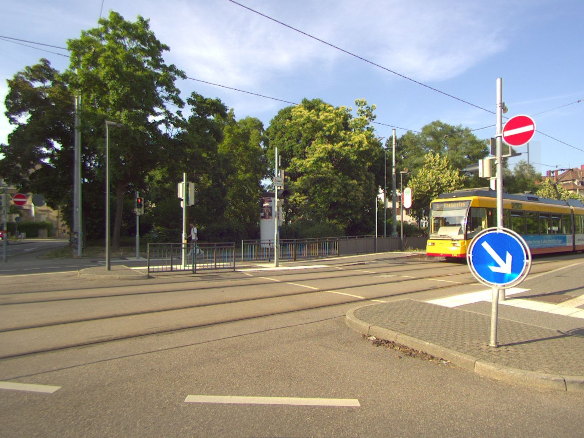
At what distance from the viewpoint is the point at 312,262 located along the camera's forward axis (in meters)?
14.4

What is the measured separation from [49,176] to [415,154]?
36379mm

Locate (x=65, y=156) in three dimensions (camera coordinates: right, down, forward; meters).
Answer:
(-14.91, -3.94, 23.09)

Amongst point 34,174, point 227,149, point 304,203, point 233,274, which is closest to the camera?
point 233,274

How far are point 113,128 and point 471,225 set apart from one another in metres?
16.8

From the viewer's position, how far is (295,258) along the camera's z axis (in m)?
15.7

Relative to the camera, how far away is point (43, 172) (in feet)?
75.4

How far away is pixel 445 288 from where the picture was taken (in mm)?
8711

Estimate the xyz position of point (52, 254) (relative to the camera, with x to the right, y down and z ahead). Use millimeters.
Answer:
(-11983, 1698, 17517)

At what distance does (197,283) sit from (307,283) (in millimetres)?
2838

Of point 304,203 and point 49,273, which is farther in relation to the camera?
point 304,203

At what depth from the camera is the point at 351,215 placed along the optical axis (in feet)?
102

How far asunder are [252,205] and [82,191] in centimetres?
1649

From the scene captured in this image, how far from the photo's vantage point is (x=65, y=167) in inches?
926

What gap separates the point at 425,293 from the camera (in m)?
7.88

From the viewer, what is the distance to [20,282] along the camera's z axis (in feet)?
29.0

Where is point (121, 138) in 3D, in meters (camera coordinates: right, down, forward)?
(-7.87, -3.56, 16.31)

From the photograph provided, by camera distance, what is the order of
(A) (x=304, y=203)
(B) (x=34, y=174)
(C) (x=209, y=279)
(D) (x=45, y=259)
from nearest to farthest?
1. (C) (x=209, y=279)
2. (D) (x=45, y=259)
3. (B) (x=34, y=174)
4. (A) (x=304, y=203)

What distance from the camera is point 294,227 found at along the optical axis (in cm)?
2983

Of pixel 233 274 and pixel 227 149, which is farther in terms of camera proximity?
pixel 227 149

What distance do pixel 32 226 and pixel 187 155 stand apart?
60.9 meters

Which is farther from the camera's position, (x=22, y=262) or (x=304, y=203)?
(x=304, y=203)

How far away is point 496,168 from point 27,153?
25337 millimetres
